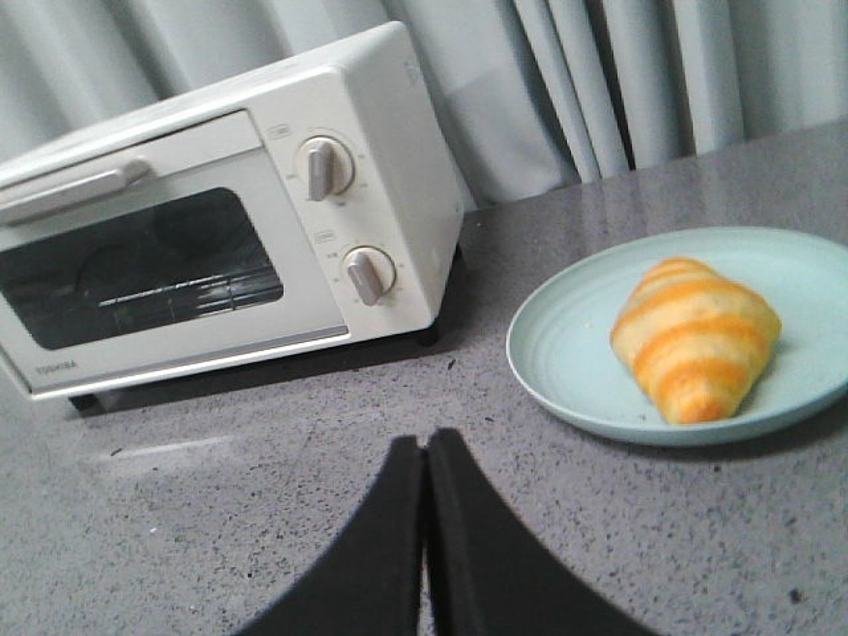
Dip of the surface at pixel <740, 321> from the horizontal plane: 51°
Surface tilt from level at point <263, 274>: 89°
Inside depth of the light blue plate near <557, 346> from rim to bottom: 24 millimeters
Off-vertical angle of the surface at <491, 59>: 4°
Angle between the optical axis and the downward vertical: 63°
